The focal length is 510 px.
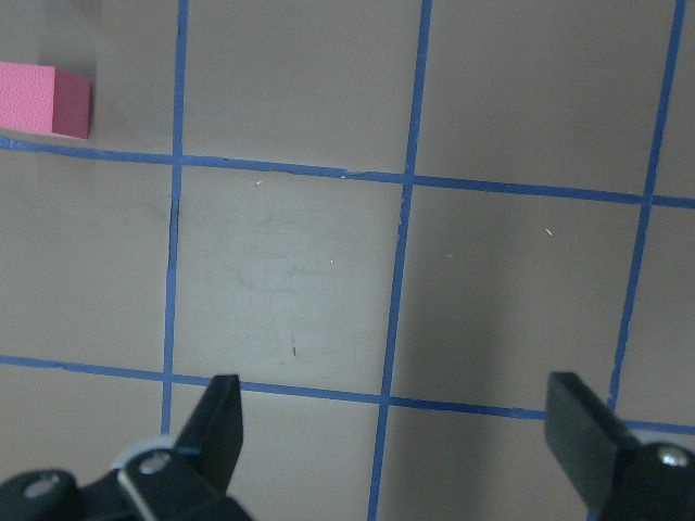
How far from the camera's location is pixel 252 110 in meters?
0.514

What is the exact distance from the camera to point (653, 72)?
48.9 cm

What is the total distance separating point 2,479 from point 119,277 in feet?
0.942

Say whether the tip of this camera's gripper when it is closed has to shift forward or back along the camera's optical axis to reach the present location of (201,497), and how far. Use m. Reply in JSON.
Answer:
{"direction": "back", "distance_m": 0.076}

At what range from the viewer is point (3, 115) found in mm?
467

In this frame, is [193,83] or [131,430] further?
[131,430]

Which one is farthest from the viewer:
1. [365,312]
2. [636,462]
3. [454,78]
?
[365,312]

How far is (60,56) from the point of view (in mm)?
515

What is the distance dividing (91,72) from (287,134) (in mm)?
209

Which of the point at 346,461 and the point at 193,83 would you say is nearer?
the point at 193,83

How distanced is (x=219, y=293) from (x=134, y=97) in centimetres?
21.9

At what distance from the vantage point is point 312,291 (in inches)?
21.17

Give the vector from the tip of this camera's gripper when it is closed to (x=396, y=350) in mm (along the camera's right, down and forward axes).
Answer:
(32, 59, 383)

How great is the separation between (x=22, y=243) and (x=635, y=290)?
649mm

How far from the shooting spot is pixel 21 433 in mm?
577

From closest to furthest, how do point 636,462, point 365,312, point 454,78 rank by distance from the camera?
point 636,462, point 454,78, point 365,312

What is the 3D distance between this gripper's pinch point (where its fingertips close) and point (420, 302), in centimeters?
37.9

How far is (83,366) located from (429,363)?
1.253 feet

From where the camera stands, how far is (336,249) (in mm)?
530

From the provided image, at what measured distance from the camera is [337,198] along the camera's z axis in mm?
522

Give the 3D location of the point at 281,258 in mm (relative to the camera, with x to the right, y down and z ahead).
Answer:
(-79, 0, 534)

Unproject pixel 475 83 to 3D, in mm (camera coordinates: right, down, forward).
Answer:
(117, -173, 500)

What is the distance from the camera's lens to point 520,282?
20.68 inches

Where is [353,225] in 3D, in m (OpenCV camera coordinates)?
(-0.003, -0.035, 0.525)

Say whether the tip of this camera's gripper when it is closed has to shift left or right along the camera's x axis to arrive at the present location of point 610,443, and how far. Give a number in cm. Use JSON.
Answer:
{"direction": "right", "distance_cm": 4.3}

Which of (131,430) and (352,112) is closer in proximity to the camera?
(352,112)

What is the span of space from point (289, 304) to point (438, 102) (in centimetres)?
25.7
